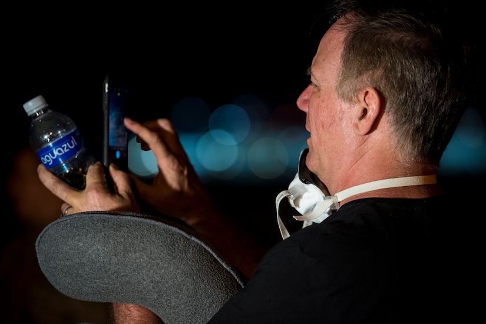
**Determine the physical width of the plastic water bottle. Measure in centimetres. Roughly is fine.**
6 centimetres

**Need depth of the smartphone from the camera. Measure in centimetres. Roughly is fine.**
95 centimetres

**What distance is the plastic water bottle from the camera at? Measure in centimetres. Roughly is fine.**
89 centimetres

